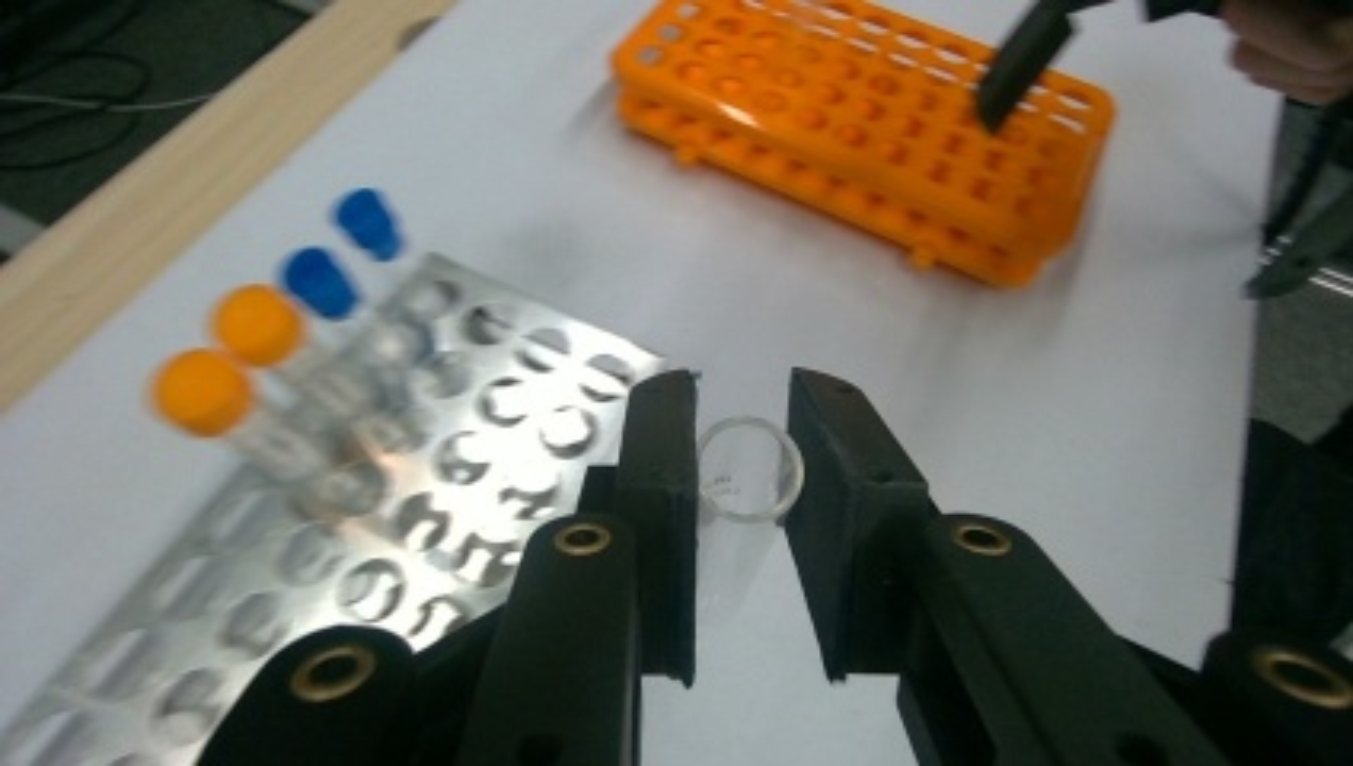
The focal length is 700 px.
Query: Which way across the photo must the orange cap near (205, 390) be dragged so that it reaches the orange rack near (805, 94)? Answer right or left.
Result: right
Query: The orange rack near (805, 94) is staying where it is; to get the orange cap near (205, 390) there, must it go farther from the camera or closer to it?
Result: farther
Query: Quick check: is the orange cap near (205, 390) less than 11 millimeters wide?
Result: No.
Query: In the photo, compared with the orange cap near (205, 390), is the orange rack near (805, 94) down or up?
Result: up
